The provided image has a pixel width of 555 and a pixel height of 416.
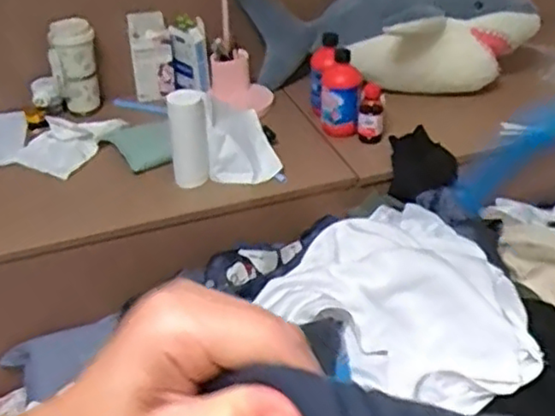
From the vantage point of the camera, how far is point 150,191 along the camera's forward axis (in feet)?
3.835

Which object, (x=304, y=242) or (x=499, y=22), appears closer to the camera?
(x=304, y=242)

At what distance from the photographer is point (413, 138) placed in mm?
1230

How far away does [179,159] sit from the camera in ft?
3.749

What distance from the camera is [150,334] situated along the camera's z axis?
223 millimetres

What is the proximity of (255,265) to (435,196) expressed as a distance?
1.060 feet

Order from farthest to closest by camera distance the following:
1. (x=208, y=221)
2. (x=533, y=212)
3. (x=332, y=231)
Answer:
(x=533, y=212)
(x=208, y=221)
(x=332, y=231)

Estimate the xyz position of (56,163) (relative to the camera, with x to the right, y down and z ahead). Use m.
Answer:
(-0.408, -0.082, 1.227)

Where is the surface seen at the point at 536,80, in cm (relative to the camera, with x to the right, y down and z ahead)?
(55.4, -27.3, 148.7)

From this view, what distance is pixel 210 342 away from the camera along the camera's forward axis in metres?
0.219

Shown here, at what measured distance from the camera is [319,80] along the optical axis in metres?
1.284

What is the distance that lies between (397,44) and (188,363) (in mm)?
1196

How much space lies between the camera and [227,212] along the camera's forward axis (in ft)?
3.763

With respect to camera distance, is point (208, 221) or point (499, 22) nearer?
point (208, 221)

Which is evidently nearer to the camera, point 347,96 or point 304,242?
point 304,242

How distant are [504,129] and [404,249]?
46.7 cm

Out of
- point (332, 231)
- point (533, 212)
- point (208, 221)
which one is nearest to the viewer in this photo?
point (332, 231)

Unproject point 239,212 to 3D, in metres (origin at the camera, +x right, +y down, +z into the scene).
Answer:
(-0.066, 0.007, 1.156)

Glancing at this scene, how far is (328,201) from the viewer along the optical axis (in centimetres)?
117.6

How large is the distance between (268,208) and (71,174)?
14.23 inches

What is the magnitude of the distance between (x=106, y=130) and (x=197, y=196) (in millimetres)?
236

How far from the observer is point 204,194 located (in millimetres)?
1158

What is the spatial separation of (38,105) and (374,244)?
2.405 ft
